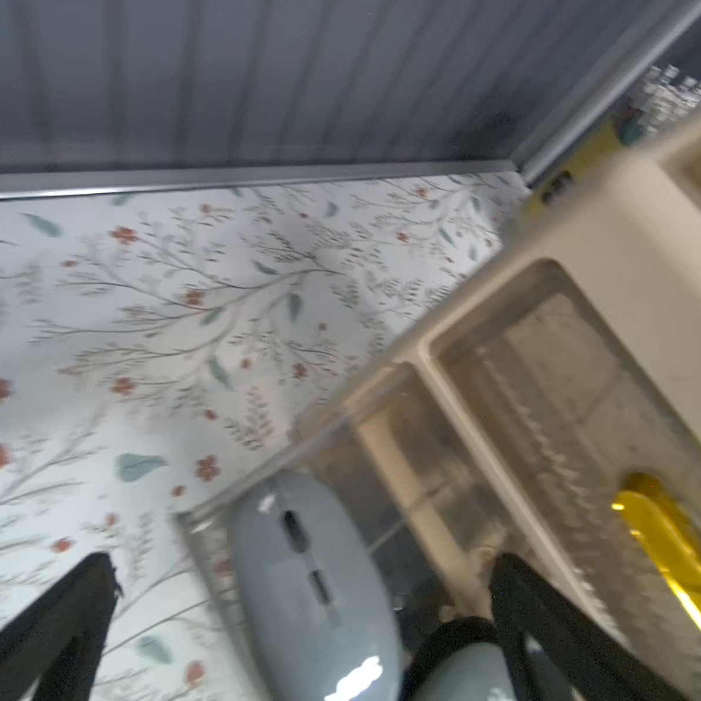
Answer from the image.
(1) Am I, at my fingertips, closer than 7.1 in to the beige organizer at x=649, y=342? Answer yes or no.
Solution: Yes
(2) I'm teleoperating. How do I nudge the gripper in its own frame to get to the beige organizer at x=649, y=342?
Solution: Right by 3.6 in, then up by 1.7 in, then forward by 1.3 in
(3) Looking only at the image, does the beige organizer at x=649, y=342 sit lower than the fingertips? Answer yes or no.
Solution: No
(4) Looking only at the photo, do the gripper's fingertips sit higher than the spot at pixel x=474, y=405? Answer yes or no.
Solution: No
